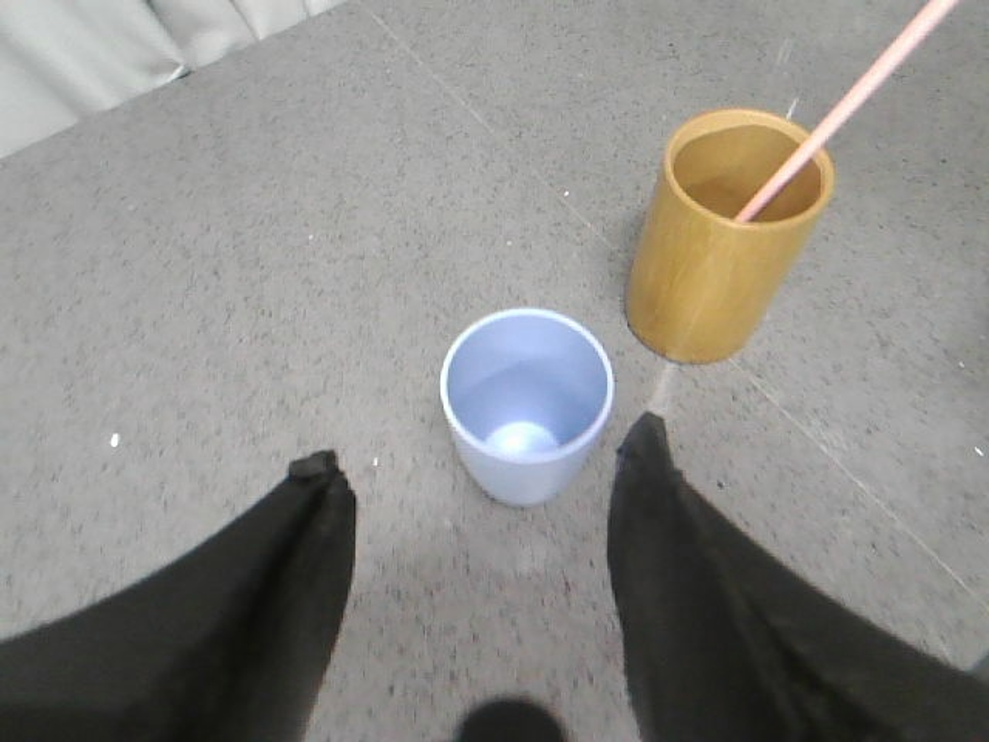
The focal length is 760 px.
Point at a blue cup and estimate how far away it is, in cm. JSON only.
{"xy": [527, 405], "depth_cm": 42.2}
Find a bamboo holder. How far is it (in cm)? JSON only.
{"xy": [723, 254], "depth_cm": 36.6}
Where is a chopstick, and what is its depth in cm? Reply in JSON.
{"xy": [841, 107], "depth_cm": 32.5}
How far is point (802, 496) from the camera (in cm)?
41.9
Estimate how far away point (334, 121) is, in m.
0.574
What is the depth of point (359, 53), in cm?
61.3
